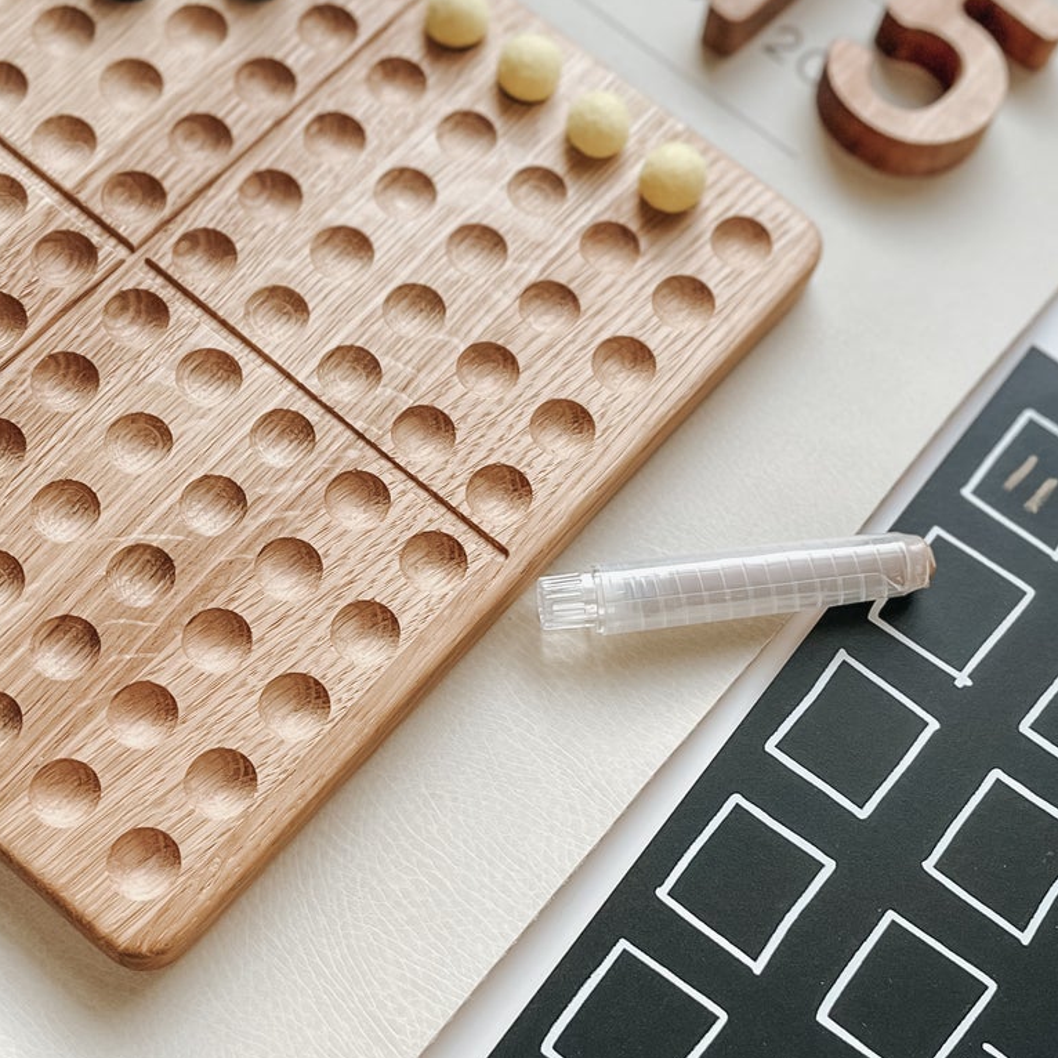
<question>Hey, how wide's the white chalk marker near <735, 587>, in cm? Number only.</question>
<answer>1.1</answer>
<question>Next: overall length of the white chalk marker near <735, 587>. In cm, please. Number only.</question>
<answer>7.4</answer>
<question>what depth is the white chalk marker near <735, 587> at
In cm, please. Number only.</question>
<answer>48.8</answer>
